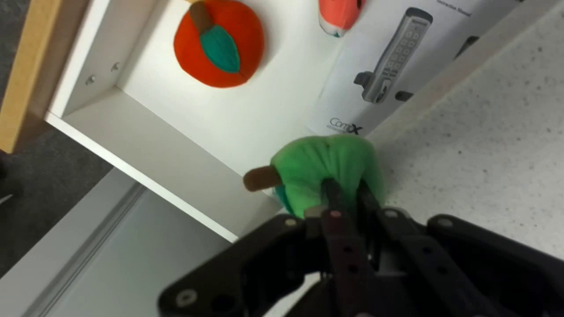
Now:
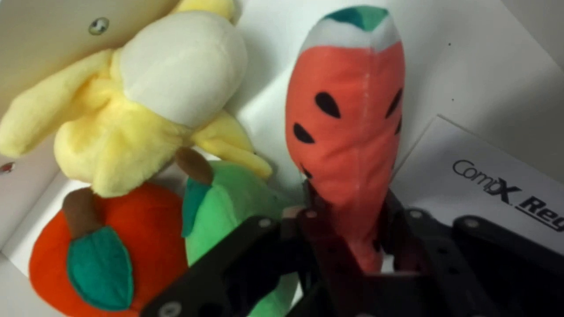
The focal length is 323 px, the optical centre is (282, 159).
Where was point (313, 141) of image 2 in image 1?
out of view
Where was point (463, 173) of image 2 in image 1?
out of view
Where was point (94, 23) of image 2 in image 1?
out of view
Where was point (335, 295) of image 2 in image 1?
on the gripper
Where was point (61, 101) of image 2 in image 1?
out of view
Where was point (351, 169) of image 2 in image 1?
out of view
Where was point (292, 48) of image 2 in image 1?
out of view
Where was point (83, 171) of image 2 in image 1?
out of view
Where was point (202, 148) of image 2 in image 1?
out of view
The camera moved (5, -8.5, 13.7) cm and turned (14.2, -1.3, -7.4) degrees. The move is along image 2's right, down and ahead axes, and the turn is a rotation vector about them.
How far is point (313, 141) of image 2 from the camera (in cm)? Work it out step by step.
Match in image 1: out of view, so can't triangulate
Estimated depth ≈ 11.7 cm
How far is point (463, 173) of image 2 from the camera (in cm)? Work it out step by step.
Match in image 1: out of view, so can't triangulate
Estimated depth ≈ 16.7 cm
